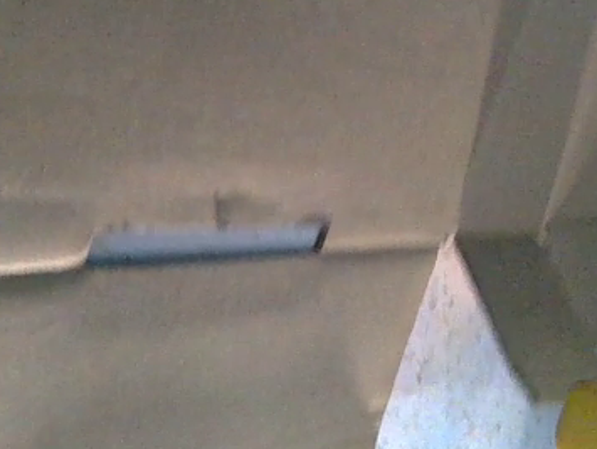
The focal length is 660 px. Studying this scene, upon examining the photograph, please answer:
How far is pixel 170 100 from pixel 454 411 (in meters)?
0.17

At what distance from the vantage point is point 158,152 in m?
0.11

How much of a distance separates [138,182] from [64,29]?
0.095ft

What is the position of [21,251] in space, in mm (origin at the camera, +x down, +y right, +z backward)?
(4, -42, -96)

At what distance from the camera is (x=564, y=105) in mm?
201

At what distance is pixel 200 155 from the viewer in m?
0.12

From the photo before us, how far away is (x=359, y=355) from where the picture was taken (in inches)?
7.01

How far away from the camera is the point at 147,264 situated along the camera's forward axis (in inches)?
4.56

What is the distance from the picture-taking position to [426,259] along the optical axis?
0.18 meters

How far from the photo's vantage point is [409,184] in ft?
0.53

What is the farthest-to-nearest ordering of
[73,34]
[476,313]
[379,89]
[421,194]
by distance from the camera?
[476,313] → [421,194] → [379,89] → [73,34]

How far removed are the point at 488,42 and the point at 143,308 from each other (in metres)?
0.10

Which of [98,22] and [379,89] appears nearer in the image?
[98,22]

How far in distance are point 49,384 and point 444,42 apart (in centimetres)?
11.0

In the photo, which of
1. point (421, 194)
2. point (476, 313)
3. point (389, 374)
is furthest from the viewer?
point (476, 313)

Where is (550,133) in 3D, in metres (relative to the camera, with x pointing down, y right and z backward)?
(-0.027, 0.075, -0.203)

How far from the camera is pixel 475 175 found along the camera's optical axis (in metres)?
0.18

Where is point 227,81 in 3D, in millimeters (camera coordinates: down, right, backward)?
(-25, -12, -112)

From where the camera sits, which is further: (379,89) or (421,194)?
(421,194)

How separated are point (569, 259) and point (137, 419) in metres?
0.17

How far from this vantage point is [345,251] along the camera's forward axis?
155mm

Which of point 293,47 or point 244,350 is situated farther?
point 244,350

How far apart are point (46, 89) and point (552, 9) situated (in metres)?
0.14
